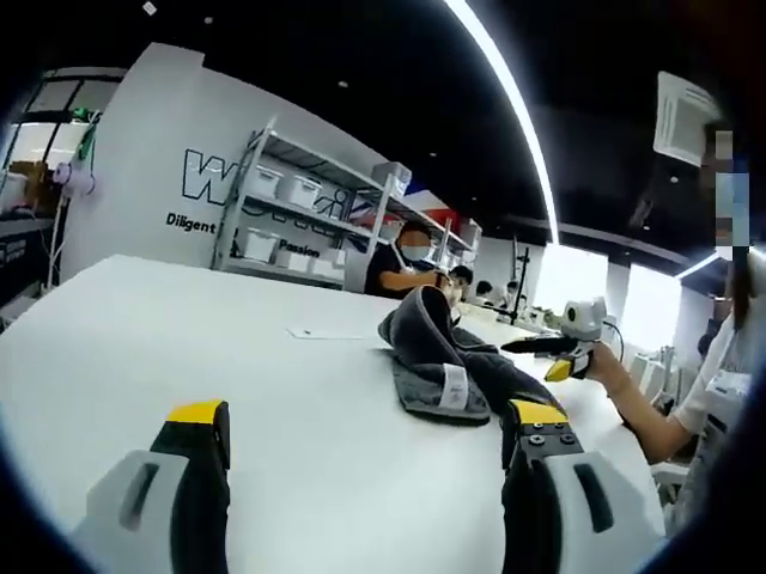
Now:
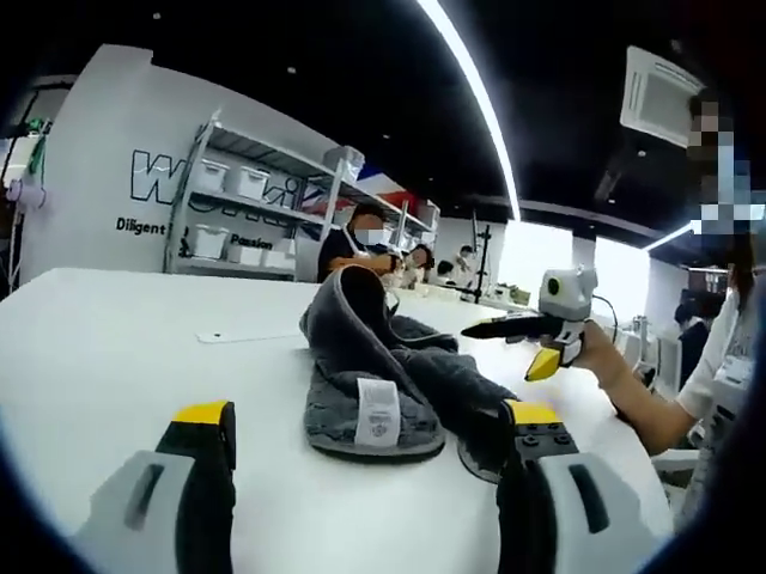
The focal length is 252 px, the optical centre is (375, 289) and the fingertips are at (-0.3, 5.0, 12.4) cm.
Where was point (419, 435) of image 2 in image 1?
[476, 407]
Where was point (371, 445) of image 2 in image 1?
[449, 408]
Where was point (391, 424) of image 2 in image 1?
[462, 394]
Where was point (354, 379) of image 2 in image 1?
[432, 368]
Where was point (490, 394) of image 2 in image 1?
[523, 381]
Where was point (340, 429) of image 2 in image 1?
[430, 397]
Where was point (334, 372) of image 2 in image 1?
[414, 364]
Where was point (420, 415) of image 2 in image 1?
[477, 394]
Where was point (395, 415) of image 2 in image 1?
[465, 389]
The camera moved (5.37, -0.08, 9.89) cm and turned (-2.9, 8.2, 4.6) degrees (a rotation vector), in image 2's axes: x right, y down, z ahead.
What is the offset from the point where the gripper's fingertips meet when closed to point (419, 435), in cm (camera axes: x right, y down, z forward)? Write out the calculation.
Match in image 1: (476, 407)
Lens distortion: large, but it has little effect on this depth
Without the rotation = (476, 407) rotated by (2.9, -8.2, -4.6) degrees = (442, 380)
Shift in y = 380 − 435 = -55 px
Pixels from centre = 380 − 289 = 91 px
Depth = (focal length × move down − pixels from centre × move ahead) / shift = (252 × (-0.08) − 91 × 9.89) / (-55) = (-20.16 − 899.99) / (-55) = -920.15 / (-55) = 16.7 cm
Right of the camera ≈ 3.3 cm
Down from the camera ≈ 11.1 cm
Offset = (right, down, depth) − fingertips = (3.3, 11.1, 16.7) − (-0.3, 5.0, 12.4) = (3.6, 6.1, 4.3) cm
Between the fingers? no
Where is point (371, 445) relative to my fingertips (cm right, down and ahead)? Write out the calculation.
Match in image 1: (449, 408)
Lens distortion: too large to triangulate
Depth by eye ≈ 14.9 cm
Right of the camera ≈ -0.3 cm
Down from the camera ≈ 10.7 cm
Offset = (right, down, depth) − fingertips = (-0.3, 10.7, 14.9) − (-0.3, 5.0, 12.4) = (0.0, 5.7, 2.5) cm
Between the fingers? no
